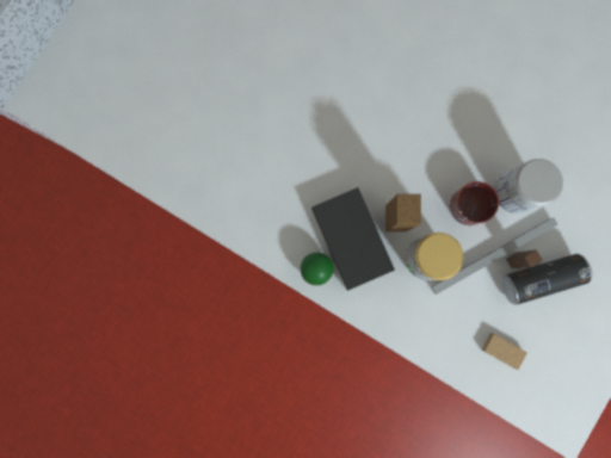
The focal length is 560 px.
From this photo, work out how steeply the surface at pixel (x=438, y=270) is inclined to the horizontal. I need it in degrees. 1
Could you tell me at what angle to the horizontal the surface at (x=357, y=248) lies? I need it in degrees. 0
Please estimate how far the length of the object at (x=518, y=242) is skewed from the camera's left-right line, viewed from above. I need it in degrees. 30
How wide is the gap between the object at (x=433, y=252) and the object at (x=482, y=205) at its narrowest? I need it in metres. 0.05
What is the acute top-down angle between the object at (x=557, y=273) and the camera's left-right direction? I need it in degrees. 17
